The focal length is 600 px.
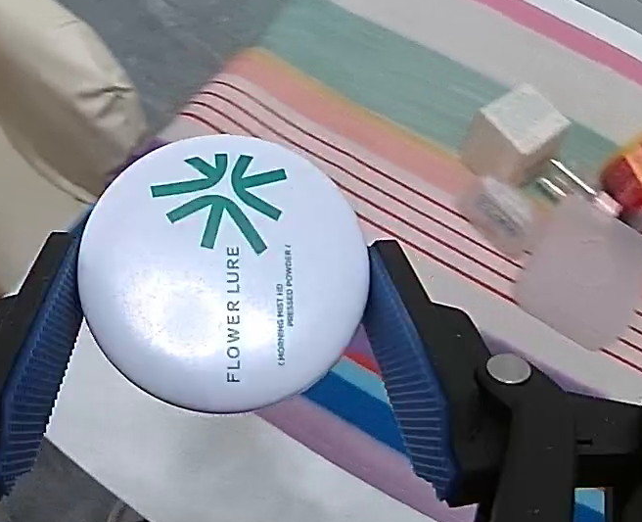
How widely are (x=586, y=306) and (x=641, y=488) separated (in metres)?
0.302

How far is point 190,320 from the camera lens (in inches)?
4.22

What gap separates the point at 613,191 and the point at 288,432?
0.262 meters

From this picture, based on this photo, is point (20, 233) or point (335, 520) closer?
point (335, 520)

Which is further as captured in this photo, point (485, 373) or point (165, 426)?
point (165, 426)

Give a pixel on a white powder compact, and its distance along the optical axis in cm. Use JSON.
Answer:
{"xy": [220, 271], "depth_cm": 11.1}

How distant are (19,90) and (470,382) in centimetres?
39.6

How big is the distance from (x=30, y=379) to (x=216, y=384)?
0.034 m

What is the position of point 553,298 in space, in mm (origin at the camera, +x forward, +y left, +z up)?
(375, -151, -31)

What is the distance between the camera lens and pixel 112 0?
1.070m

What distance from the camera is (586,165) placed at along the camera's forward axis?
1.393 ft

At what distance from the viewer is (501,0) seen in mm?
497

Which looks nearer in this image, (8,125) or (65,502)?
(8,125)

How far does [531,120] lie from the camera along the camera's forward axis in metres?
0.369

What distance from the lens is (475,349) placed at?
3.62 inches

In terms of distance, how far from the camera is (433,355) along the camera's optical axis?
9.0 cm

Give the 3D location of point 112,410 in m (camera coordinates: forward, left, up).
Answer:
(0.318, 0.111, -0.088)

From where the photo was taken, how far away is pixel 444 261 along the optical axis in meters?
0.380

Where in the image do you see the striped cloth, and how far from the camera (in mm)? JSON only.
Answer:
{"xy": [411, 66], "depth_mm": 448}
